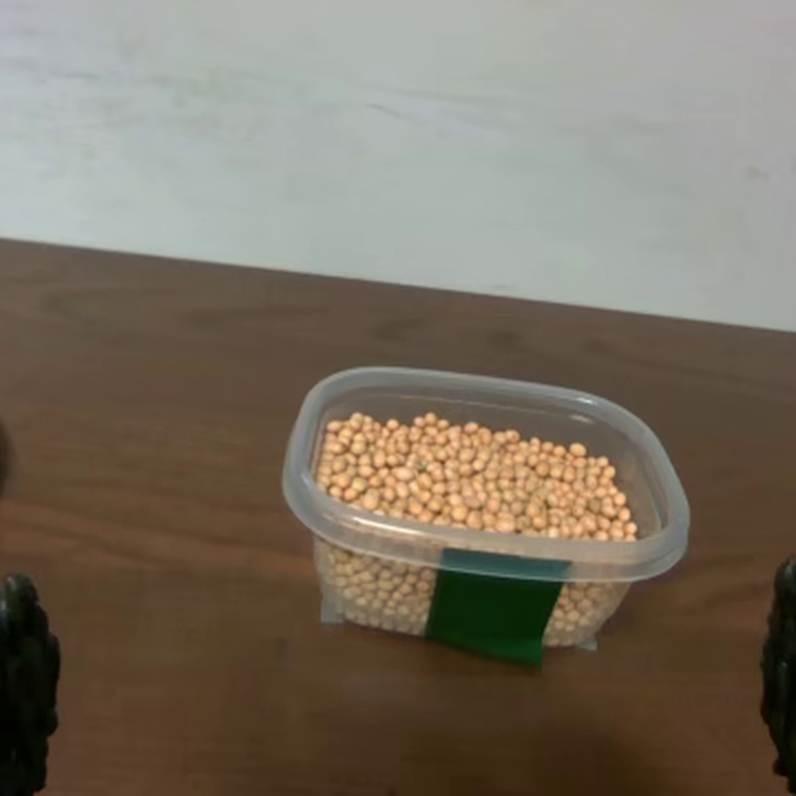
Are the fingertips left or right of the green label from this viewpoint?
Left
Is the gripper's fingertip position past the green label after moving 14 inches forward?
Yes
